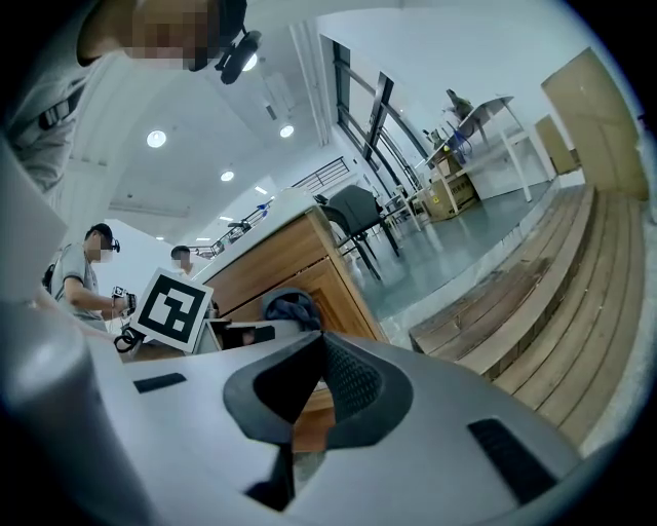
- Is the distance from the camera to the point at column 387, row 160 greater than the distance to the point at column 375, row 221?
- yep
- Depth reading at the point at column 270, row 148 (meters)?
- 5.28 m
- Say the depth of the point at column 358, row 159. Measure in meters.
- 4.78 m
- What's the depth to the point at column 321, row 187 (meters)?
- 5.93 m
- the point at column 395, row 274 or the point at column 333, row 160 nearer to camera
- the point at column 395, row 274
